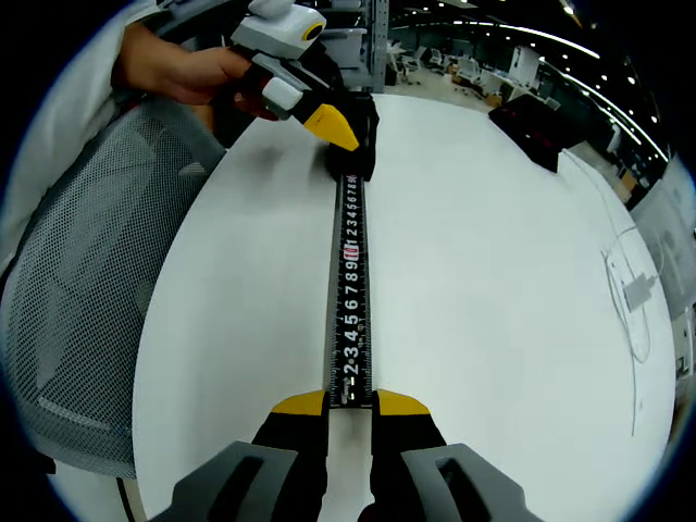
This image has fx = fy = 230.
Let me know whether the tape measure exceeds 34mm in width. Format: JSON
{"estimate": false}
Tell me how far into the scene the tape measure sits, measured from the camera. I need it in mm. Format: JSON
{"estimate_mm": 128}
